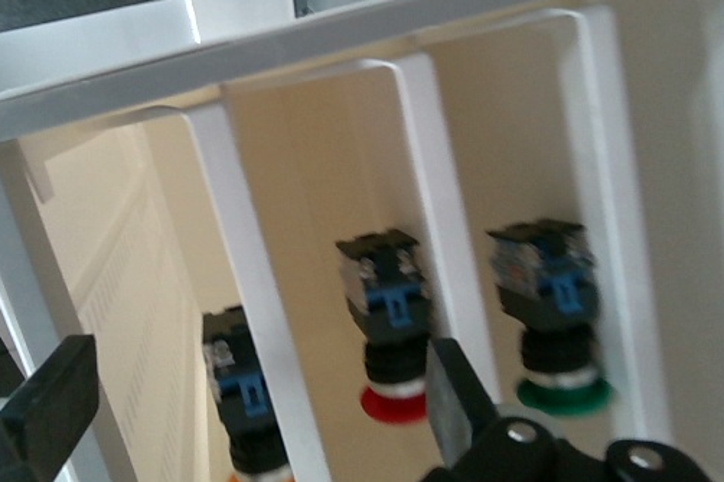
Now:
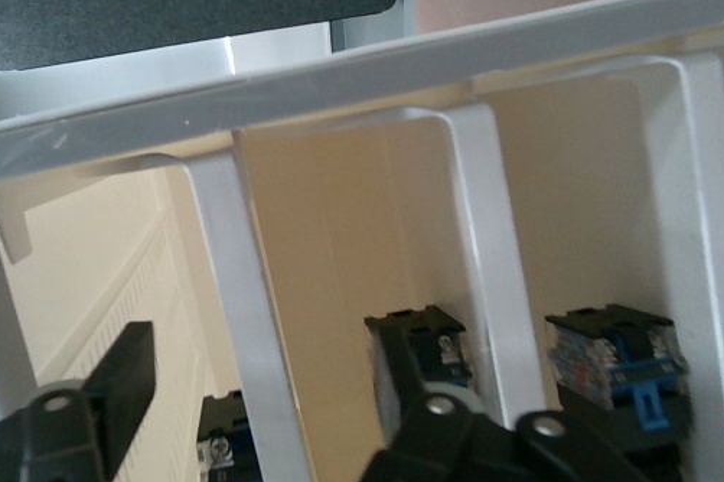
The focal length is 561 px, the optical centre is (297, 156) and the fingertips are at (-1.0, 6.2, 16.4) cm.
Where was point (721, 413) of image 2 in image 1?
[615, 292]
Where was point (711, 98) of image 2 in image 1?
[606, 42]
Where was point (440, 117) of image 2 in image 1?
[389, 66]
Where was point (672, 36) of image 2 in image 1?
out of view
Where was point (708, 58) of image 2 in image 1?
[602, 10]
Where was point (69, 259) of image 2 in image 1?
[79, 204]
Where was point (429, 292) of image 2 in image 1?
[389, 216]
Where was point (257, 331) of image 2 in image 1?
[254, 257]
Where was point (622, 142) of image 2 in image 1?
[542, 80]
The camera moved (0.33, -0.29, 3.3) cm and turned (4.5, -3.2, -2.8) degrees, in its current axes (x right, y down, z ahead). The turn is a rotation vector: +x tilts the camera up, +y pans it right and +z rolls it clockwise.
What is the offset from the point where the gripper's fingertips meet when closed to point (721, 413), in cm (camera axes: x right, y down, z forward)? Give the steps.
Match in image 1: (615, 292)
Lens distortion: small
Corrected for the turn = (615, 292) rotated by (-4.5, 3.2, 2.8) degrees = (658, 363)
Disparity in x = 658 - 721 = -63 px
Pixels from centre = 658 - 297 = 361 px
Depth = (focal length * move right - pixels from centre * move ahead) / disparity = (561 * 0.33 - 361 * 3.3) / (-63) = (185.13 - 1191.3) / (-63) = -1006.17 / (-63) = 16.0 cm
Right of the camera ~ 12.3 cm
Down from the camera ~ 7.4 cm
From the fingertips = (right, down, depth) - fingertips = (12.3, 7.4, 16.0) - (-1.0, 6.2, 16.4) = (13.3, 1.2, -0.4) cm
Would the fingertips close on that exact spot? no
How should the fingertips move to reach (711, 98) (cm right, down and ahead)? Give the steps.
Match in image 1: (606, 42)
Lens distortion: small
Corrected for the turn = (606, 42) rotated by (-4.5, 3.2, 2.8) degrees = (648, 100)
Disparity in x = 648 - 711 = -63 px
Pixels from centre = 648 - 297 = 351 px
Depth = (focal length * move right - pixels from centre * move ahead) / disparity = (561 * 0.33 - 351 * 3.3) / (-63) = (185.13 - 1158.3) / (-63) = -973.17 / (-63) = 15.4 cm
Right of the camera ~ 11.5 cm
Down from the camera ~ -1.6 cm
From the fingertips = (right, down, depth) - fingertips = (11.5, -1.6, 15.4) - (-1.0, 6.2, 16.4) = (12.5, -7.8, -1.0) cm
Would the fingertips close on that exact spot? no
